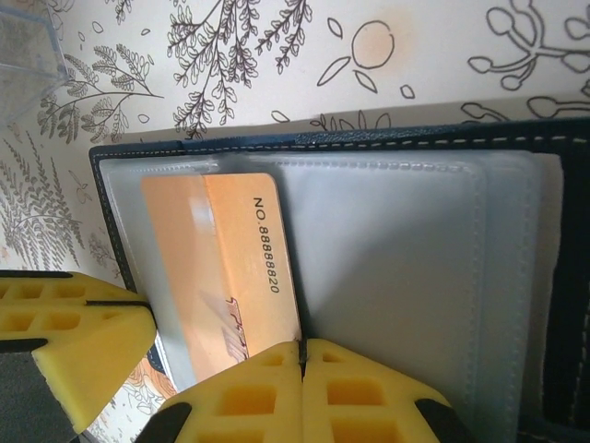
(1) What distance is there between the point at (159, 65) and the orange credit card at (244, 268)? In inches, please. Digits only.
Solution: 3
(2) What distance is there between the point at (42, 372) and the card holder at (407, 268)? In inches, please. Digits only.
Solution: 4
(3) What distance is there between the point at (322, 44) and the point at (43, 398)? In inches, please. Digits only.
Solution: 5
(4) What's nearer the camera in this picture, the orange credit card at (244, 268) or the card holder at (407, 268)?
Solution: card holder
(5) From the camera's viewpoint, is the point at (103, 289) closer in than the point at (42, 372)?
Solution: no
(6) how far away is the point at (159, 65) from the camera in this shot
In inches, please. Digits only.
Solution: 4
